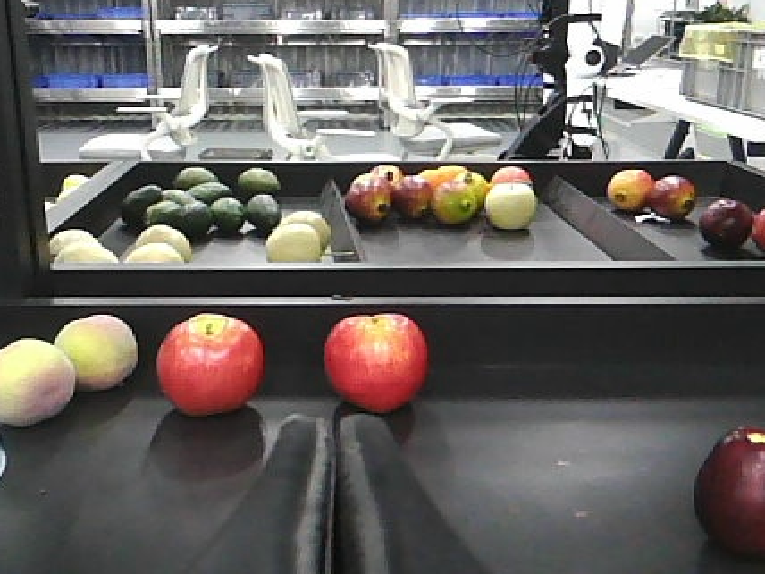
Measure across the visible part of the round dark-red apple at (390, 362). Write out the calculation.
Physical size ≈ 9.6 cm
Endpoints: (324, 362), (428, 362)
Apparent size = 428 - 324 = 104 px
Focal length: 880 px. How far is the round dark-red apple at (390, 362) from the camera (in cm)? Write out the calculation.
Distance = focal length × physical size / apparent size = 880 × 9.6 / 104 = 81.2 cm
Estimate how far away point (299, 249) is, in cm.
115.2
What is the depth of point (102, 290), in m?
1.027
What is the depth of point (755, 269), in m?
1.013
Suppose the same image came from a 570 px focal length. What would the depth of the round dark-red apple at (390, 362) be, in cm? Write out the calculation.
Distance = focal length × physical size / apparent size = 570 × 9.6 / 104 = 52.6 cm
